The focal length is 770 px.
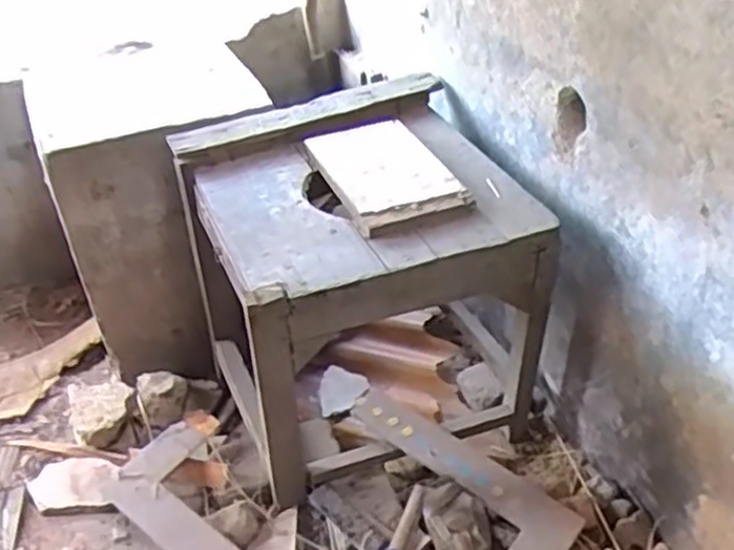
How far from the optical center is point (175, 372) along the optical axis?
1.37 meters

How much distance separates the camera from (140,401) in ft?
4.12

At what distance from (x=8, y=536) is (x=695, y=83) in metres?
1.07

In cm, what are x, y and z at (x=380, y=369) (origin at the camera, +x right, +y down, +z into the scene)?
(2.4, 16.7, 135.0)

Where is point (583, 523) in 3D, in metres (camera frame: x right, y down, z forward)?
(0.297, 0.341, 1.056)

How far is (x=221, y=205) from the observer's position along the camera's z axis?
1059mm

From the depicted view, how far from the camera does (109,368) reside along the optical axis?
53.23 inches

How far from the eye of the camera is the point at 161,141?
1.12 metres

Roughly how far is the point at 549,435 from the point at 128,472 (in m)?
0.66

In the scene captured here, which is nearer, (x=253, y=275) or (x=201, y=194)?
(x=253, y=275)

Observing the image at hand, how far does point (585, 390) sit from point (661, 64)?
509mm

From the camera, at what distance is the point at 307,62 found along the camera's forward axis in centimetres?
158.2

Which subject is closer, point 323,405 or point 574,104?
point 574,104

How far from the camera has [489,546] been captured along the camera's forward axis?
42.47 inches

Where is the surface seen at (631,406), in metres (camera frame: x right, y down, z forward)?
(0.364, 0.182, 1.058)

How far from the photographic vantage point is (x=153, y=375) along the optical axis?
1.32m

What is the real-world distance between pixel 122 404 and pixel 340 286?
53.1 centimetres

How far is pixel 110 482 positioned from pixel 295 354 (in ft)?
1.31

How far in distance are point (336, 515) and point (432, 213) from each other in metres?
0.44

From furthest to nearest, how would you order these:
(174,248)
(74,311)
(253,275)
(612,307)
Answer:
(74,311) → (174,248) → (612,307) → (253,275)

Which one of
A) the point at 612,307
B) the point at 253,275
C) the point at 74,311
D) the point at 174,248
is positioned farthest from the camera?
the point at 74,311

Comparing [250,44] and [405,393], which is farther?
[250,44]

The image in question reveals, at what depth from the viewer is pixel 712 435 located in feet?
3.01
